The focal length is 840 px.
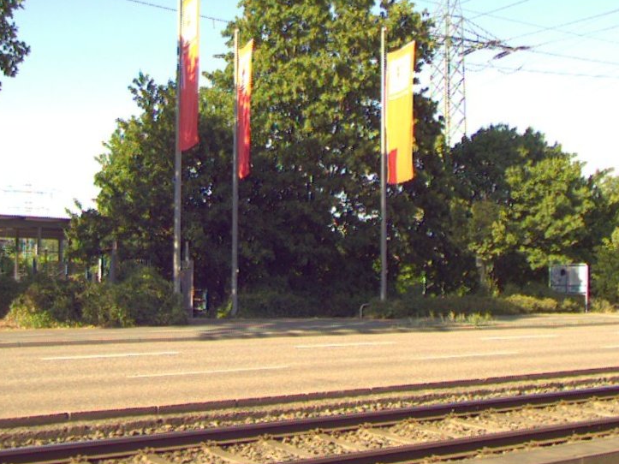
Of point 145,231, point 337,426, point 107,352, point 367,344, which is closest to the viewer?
point 337,426

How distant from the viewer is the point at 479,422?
387 inches

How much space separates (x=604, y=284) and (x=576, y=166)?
10.4 m

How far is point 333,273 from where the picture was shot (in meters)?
35.4

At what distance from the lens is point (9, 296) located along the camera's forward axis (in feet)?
73.0

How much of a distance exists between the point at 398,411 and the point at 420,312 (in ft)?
54.3

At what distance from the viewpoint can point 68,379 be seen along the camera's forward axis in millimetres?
11542

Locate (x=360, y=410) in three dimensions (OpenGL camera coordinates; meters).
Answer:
(0.51, -1.80, -9.00)

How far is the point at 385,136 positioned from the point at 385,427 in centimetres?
2210

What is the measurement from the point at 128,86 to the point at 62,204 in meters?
5.46

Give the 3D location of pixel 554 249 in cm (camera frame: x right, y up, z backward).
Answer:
(1121, -84, -4234)

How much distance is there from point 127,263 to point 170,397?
19918mm

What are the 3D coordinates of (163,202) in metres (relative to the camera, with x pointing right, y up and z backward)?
(-5.63, 1.11, -31.84)

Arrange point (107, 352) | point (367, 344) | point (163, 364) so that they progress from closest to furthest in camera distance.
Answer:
point (163, 364) → point (107, 352) → point (367, 344)

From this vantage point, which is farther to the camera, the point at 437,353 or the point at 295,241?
the point at 295,241

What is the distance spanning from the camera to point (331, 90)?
33815mm

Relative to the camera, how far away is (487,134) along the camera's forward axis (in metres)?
43.0

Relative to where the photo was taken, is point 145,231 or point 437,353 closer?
point 437,353

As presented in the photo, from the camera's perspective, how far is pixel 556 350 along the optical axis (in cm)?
1752

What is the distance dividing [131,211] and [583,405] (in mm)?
23408

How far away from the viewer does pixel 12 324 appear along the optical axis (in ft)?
69.9

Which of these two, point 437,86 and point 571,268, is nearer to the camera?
point 571,268

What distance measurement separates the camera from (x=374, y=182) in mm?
35869
